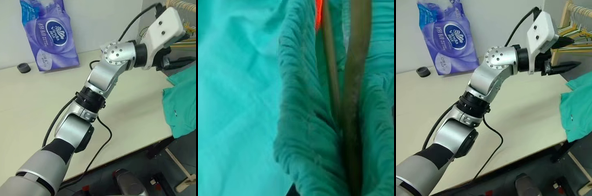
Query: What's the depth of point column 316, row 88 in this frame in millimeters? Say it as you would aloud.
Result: Eighty-one millimetres
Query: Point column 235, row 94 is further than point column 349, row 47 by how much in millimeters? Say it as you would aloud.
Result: Seventy-five millimetres
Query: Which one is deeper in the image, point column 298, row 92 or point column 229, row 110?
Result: Point column 229, row 110
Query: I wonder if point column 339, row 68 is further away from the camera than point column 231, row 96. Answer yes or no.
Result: No
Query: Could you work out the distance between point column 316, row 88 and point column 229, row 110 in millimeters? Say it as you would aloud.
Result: Ninety-five millimetres
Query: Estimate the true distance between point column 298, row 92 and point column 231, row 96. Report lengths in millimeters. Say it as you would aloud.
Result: Ninety-nine millimetres
